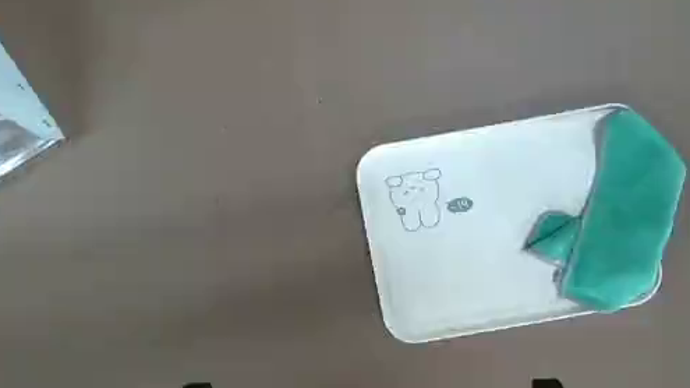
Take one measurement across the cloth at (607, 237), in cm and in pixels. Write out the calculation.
True size ≈ 19.1 cm
Opposite edges: (570, 298), (667, 142)
Size in the image = √((667 - 570)² + (298 - 142)²) = 184 px
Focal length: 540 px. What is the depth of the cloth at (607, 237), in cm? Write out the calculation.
Distance from the camera = focal length × true size / size in the image = 540 × 19.1 / 184 = 56.1 cm
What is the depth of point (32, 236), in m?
0.593
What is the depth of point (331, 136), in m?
0.576
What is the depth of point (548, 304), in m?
0.598
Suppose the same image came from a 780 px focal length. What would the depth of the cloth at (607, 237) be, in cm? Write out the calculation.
Distance from the camera = focal length × true size / size in the image = 780 × 19.1 / 184 = 81.0 cm
